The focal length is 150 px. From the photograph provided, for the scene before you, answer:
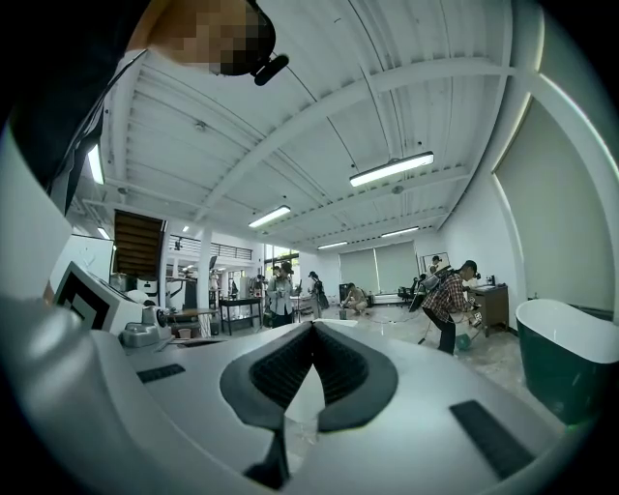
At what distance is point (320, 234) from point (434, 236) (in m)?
3.849

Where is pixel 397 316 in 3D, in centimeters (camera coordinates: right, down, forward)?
(246.8, 197.4, 361.9)

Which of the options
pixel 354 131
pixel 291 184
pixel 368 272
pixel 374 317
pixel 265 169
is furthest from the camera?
pixel 368 272

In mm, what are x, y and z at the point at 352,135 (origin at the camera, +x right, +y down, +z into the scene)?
(508, -1412, 1535)

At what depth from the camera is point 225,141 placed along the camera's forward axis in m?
1.456

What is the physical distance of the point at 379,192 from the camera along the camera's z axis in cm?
258.3

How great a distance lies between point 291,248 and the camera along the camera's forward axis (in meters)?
4.719

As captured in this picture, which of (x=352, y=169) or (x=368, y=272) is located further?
(x=368, y=272)

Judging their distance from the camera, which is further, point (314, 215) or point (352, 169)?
point (314, 215)

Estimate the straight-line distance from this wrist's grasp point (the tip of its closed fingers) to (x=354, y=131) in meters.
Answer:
2.091

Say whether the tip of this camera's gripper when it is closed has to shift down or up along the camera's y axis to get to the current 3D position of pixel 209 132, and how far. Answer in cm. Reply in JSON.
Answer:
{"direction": "up", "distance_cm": 145.2}

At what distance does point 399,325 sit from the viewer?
2938mm

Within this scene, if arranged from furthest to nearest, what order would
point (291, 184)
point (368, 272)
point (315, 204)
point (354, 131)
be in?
point (368, 272) → point (315, 204) → point (291, 184) → point (354, 131)

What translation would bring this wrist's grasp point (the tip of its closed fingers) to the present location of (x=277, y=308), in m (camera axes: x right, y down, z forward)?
(-0.536, 0.894, 2.033)

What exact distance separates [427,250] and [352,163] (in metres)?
3.945

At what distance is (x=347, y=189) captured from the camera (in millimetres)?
2678

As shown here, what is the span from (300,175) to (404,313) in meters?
4.651

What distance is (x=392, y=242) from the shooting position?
4438 millimetres

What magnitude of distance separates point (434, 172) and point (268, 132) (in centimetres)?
281.1

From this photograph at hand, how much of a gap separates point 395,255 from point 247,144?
4.907 m

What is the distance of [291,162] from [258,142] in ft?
1.836

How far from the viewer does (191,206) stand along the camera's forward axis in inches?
107.91

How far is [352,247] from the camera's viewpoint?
4.880m

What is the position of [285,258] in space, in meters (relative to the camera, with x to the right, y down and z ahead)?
(-0.883, 0.358, 4.854)

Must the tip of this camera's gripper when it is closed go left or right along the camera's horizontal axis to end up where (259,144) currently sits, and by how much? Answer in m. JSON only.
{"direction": "left", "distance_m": 0.648}

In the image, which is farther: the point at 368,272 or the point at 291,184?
the point at 368,272

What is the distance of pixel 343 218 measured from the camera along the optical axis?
4060 mm
